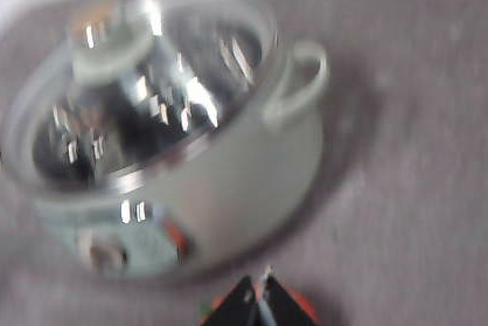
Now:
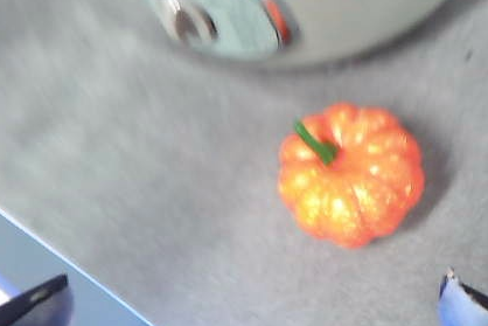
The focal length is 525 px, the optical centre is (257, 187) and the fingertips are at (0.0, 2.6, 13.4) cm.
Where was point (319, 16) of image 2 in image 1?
[206, 225]
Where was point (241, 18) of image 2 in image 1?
[145, 241]
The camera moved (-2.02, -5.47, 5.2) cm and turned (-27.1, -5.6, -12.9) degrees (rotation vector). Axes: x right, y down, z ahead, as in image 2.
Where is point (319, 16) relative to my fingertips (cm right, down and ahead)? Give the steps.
In image 1: (206, 225)
Lens distortion: small
Corrected for the turn = (206, 225) rotated by (27.1, 5.6, 12.9) degrees = (278, -41)
Parallax in y = -41 − 16 = -57 px
Pixels from centre = -41 − 187 = -228 px
Depth = (focal length × move down − pixels from centre × move ahead) / parallax = (525 × (-5.47) − (-228) × 5.2) / (-57) = (-2871.75 − (-1185.6)) / (-57) = -1686.15 / (-57) = 29.6 cm
Right of the camera = (x − centre x) × depth / focal length = (319 − 257) × 29.6 / 525 = 3.5 cm
Down from the camera = (y − centre y) × depth / focal length = (16 − 187) × 29.6 / 525 = -9.6 cm
From the fingertips = (right, down, depth) − fingertips = (3.5, -9.6, 29.6) − (0.0, 2.6, 13.4) = (3.5, -12.2, 16.2) cm
Between the fingers? no
